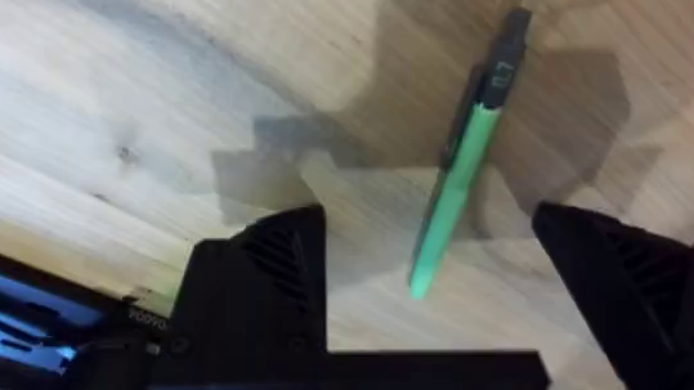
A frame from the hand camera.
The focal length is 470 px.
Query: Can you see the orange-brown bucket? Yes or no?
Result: no
